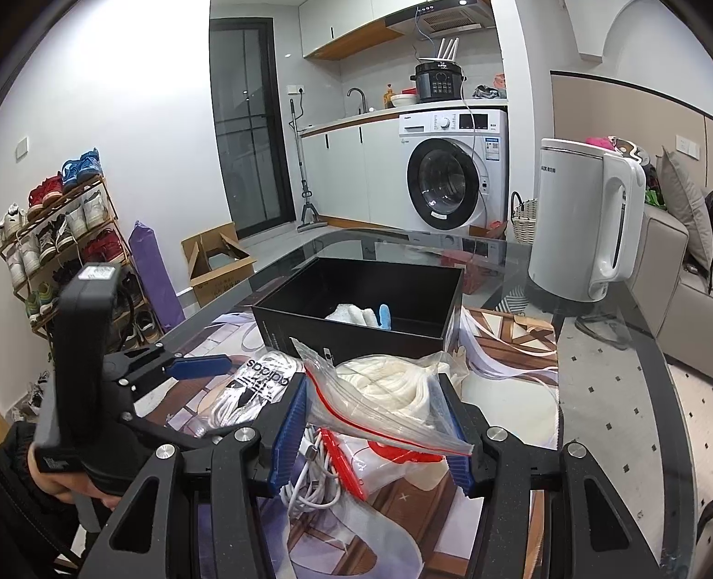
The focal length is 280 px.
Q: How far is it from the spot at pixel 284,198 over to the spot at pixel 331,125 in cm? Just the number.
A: 78.6
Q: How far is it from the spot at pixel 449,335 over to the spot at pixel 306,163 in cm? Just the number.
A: 244.7
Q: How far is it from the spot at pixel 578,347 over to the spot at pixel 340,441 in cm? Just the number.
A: 102.0
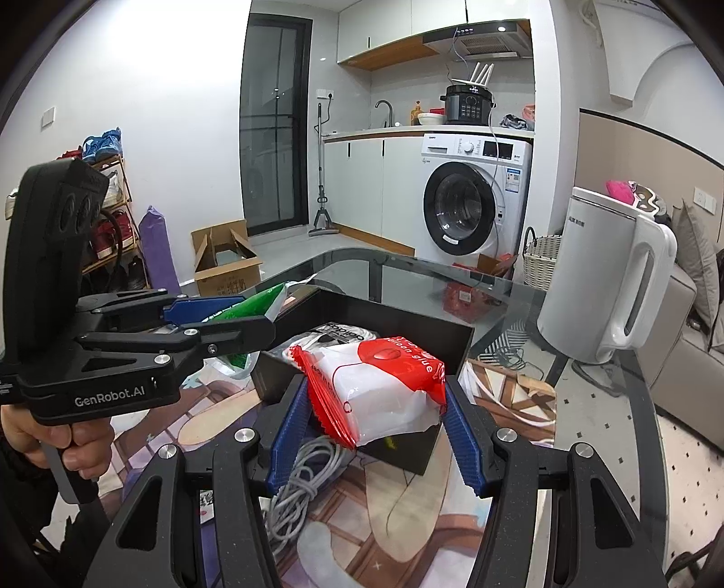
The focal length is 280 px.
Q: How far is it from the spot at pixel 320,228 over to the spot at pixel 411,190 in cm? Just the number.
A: 106.1
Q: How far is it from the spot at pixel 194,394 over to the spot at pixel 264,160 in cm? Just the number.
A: 224.6
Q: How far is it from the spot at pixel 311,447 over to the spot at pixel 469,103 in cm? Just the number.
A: 160.0
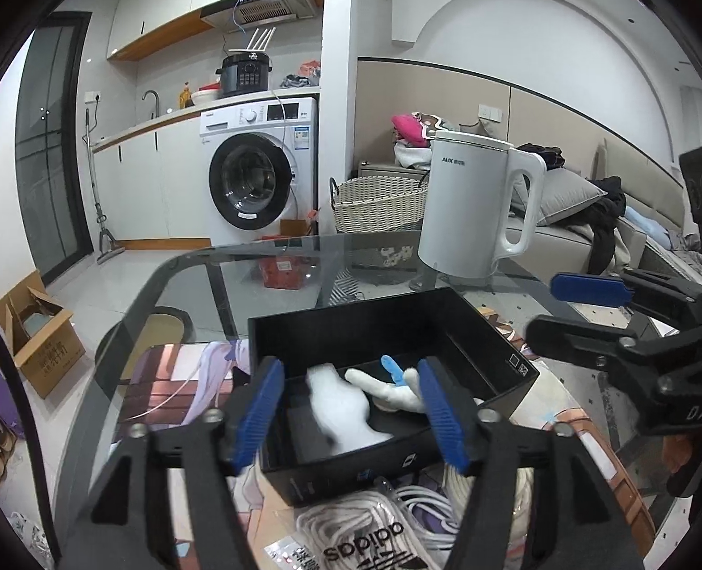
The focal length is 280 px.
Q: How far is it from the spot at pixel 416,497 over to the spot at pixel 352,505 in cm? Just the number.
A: 4.9
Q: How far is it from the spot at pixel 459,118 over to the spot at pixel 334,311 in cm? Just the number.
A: 179.1
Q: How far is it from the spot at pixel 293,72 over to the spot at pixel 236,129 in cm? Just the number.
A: 69.1
